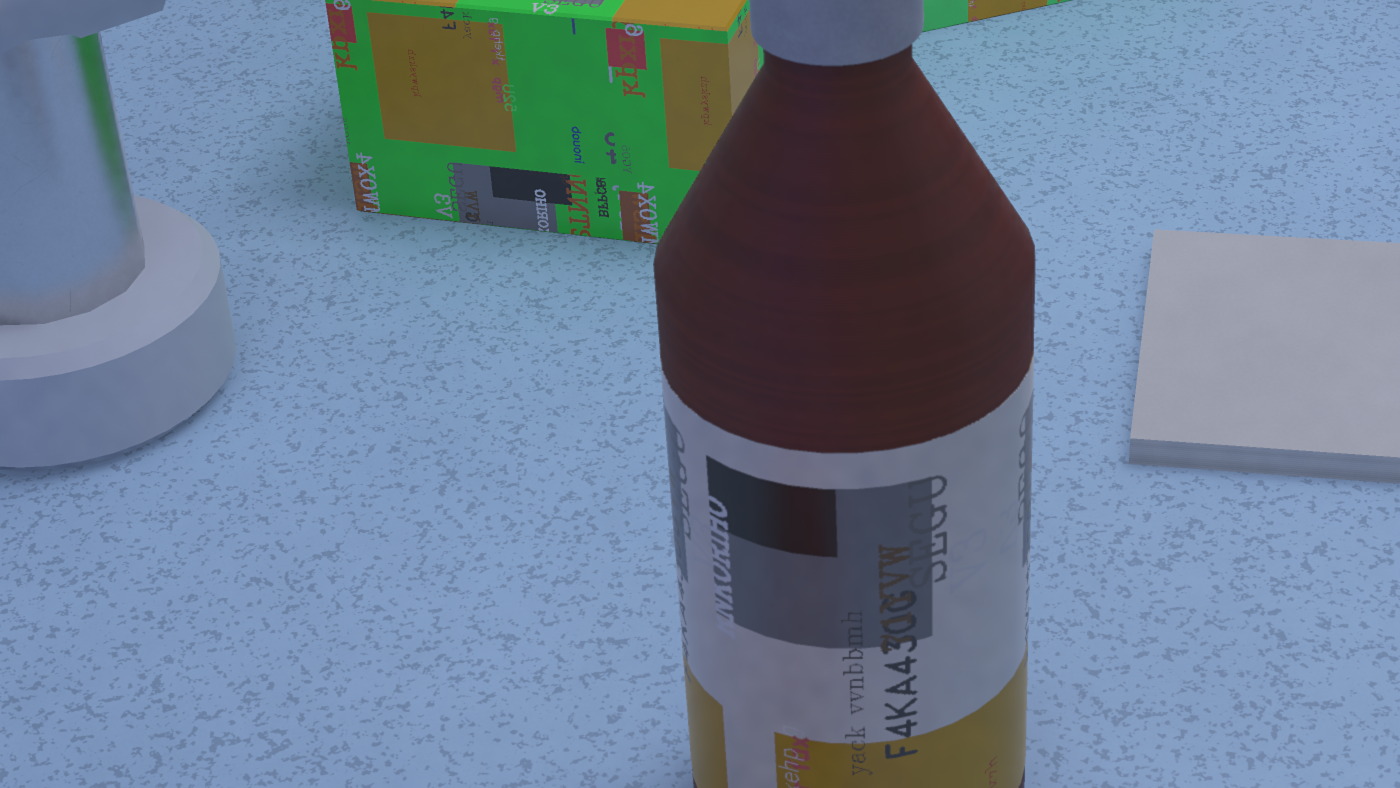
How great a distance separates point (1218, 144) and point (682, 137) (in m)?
0.17

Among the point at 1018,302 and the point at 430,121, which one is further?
the point at 430,121

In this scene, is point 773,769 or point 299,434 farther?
point 299,434

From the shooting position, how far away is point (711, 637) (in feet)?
1.65

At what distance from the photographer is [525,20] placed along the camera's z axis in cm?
71.8

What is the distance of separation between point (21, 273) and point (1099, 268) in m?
0.29

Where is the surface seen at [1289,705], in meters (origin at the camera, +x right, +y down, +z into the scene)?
(0.130, 0.068, 0.574)

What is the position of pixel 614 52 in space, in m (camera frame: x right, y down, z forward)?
(-0.023, -0.094, 0.715)

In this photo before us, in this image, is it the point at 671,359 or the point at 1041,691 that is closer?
the point at 671,359

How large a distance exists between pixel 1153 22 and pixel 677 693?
0.35 metres

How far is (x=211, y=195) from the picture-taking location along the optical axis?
786 millimetres

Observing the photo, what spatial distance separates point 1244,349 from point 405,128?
247 mm

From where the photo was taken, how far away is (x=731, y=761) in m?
0.52

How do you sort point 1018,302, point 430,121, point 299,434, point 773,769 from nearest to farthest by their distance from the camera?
point 1018,302
point 773,769
point 299,434
point 430,121

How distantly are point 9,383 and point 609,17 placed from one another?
188 millimetres

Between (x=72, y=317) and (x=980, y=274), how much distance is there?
29.7 centimetres

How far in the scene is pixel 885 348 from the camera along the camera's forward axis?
450mm

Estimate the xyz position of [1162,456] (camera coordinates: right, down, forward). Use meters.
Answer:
(0.115, 0.015, 0.647)

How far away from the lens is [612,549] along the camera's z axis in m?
0.63

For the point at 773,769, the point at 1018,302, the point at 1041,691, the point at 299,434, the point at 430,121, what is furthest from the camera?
the point at 430,121

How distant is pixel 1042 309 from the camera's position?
0.71 meters

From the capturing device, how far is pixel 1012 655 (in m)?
0.51

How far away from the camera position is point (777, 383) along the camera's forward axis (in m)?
0.46
